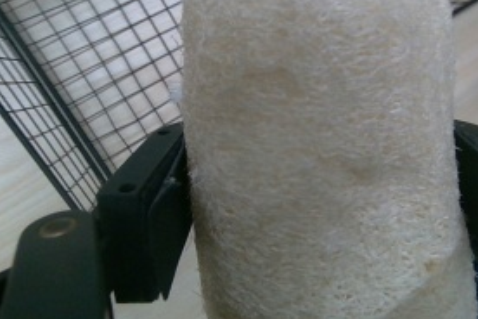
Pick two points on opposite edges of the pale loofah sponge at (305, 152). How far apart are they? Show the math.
Real size ≈ 5.3 cm
Opposite edges: (190, 163), (452, 140)
Size in pixels = √((452 − 190)² + (163 − 140)²) = 263 px
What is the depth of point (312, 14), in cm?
6.3
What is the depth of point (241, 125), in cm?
6.9
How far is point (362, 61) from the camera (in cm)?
6.5
